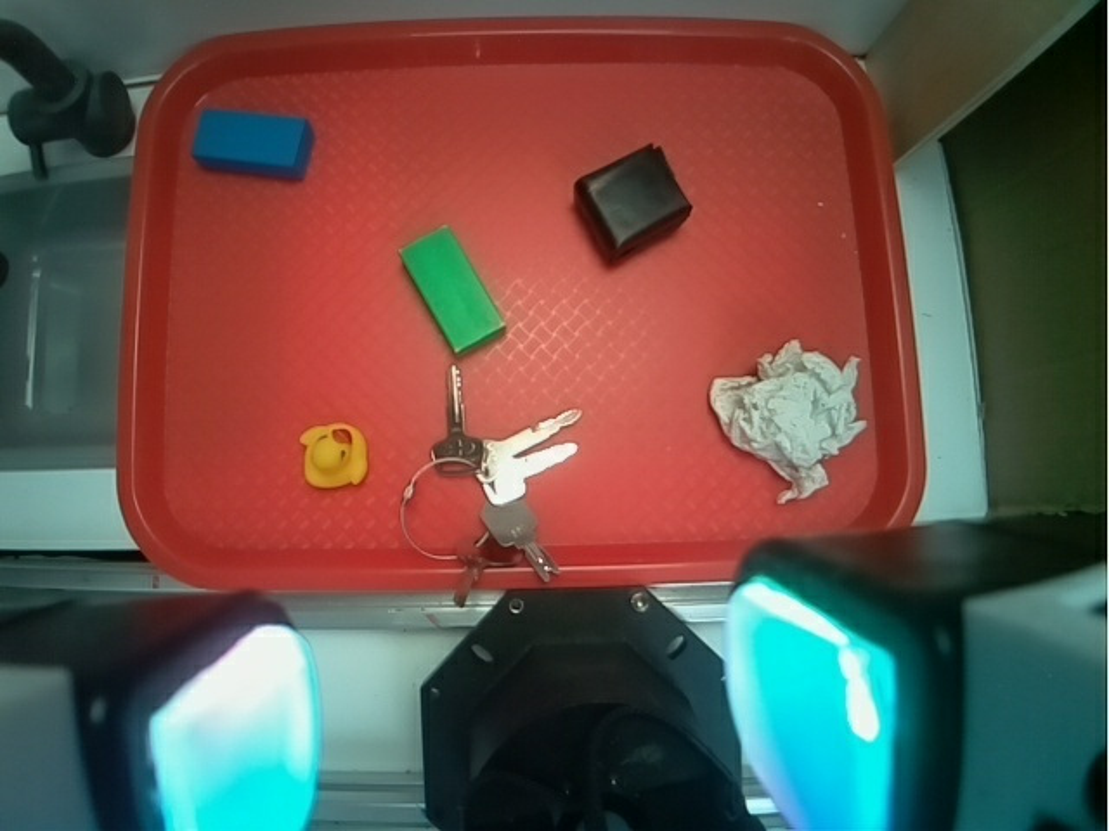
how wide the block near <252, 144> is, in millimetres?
34 millimetres
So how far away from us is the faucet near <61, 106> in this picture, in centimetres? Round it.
28 centimetres
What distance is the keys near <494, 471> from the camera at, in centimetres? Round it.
29 centimetres
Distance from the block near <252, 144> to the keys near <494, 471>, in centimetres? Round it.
22 centimetres
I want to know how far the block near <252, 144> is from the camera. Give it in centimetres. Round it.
30 centimetres
